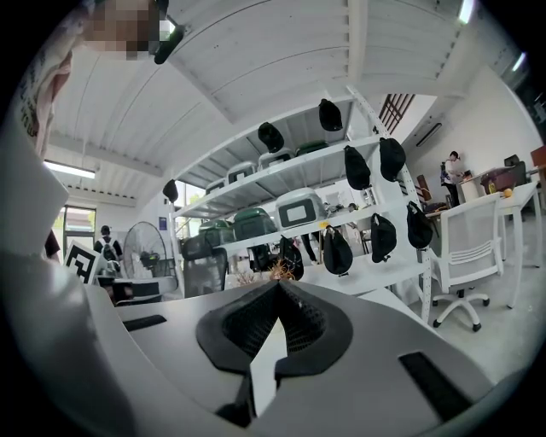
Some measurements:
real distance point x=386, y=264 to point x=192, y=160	2958 millimetres
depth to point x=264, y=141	795 millimetres
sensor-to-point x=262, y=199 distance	1414 millimetres
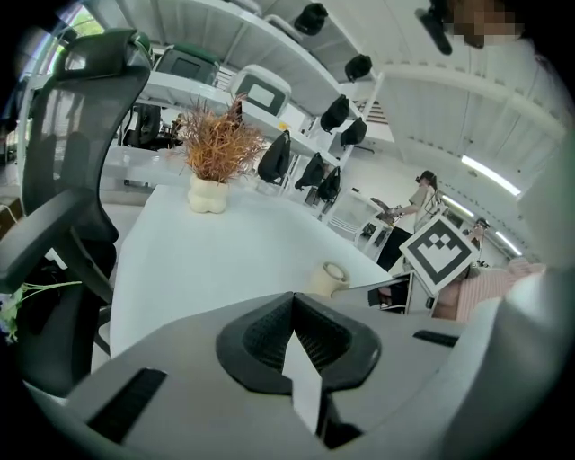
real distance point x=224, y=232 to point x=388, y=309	302 millimetres
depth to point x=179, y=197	307 millimetres
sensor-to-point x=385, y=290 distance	135 millimetres
